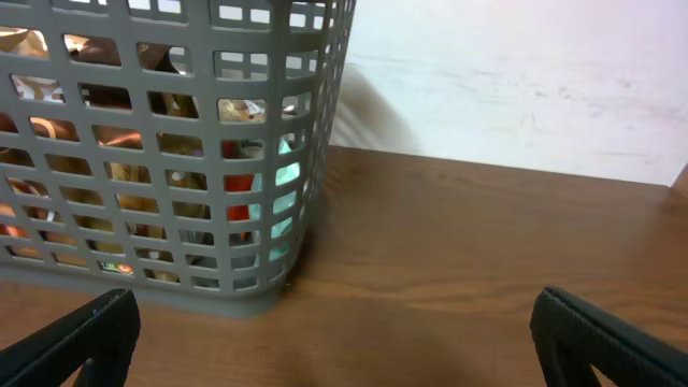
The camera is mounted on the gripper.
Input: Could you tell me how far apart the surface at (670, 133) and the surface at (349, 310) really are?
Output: 63.4 cm.
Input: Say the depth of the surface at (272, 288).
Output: 29.8 cm.
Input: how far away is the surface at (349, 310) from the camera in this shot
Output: 31.7 cm.
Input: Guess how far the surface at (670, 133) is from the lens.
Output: 57.6 cm.
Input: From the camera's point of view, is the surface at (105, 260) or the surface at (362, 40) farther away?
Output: The surface at (362, 40).
